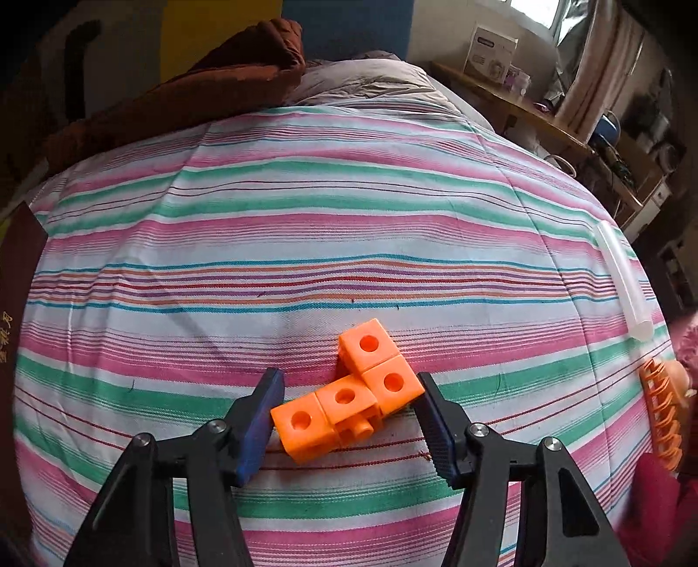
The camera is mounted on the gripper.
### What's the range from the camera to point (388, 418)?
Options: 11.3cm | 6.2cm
11.3cm

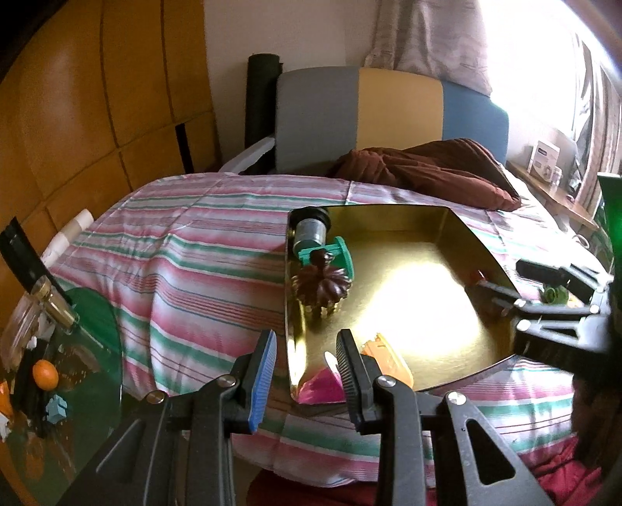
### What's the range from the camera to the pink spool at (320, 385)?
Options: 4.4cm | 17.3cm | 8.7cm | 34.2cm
17.3cm

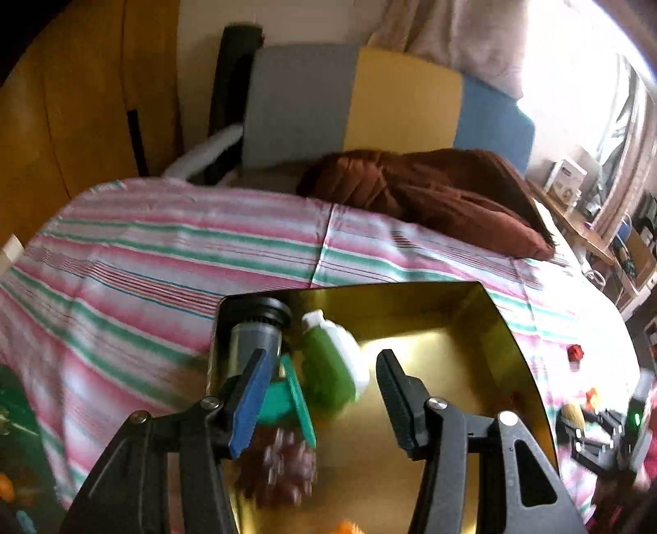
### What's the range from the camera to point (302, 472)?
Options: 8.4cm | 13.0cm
13.0cm

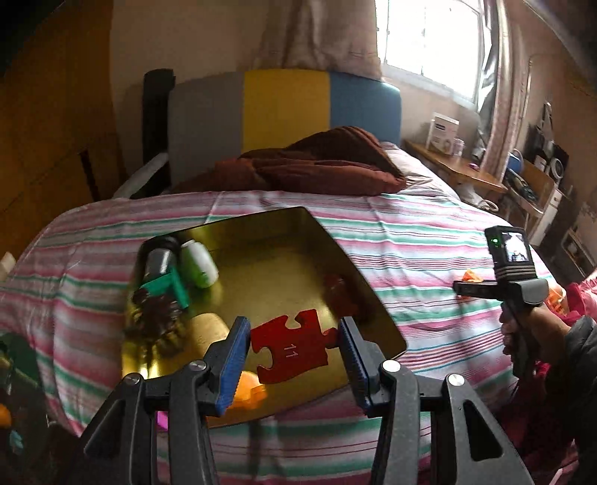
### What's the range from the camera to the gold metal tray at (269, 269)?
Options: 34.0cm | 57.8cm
34.0cm

